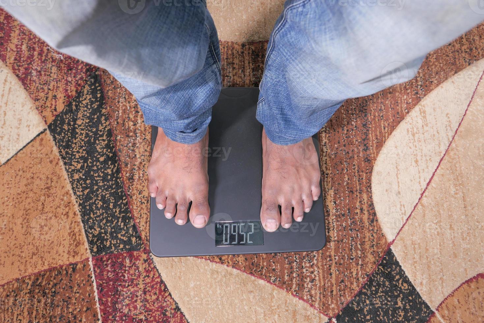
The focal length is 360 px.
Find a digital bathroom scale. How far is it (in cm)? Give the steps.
Location: (235, 193)
Edges: (232, 253), (239, 87)
Apparent size = sqrt((239 - 232)^2 + (253 - 87)^2) = 166 px
Physical size: about 28.5 cm
Depth = focal length * physical size / apparent size = 360 * 28.5 / 166 = 61.8 cm
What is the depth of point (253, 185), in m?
0.613
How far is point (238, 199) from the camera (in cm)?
60.9
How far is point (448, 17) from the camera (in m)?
0.300
